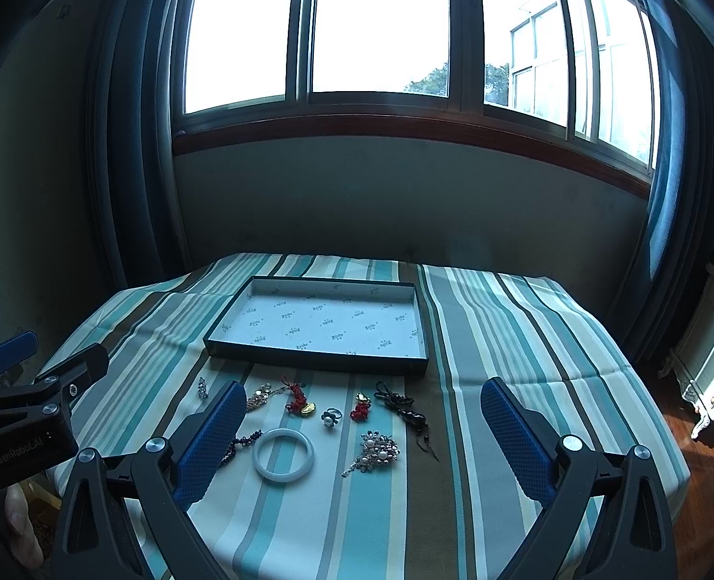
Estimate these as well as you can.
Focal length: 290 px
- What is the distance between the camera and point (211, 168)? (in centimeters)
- 89.1 cm
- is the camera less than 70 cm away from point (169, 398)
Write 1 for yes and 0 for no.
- 1
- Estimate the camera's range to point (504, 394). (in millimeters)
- 90 mm
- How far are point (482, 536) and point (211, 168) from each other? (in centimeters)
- 118.2 cm
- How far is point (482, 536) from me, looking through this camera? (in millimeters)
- 182 mm
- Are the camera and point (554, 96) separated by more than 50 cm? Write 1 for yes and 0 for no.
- 1
